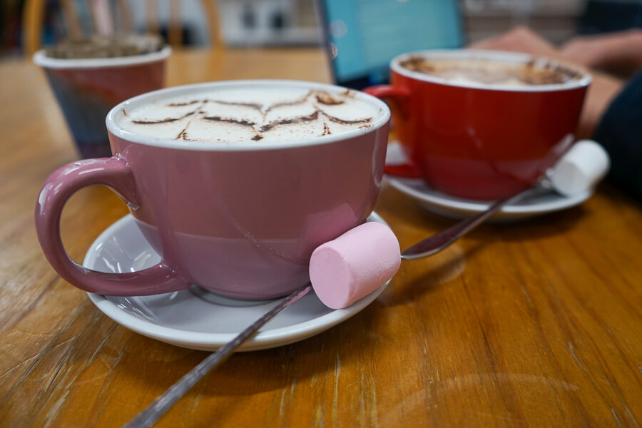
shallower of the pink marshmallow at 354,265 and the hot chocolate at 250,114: the pink marshmallow
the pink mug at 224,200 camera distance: 21.7 centimeters
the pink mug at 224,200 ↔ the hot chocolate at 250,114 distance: 6.4 centimeters
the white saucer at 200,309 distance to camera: 25.0 centimeters
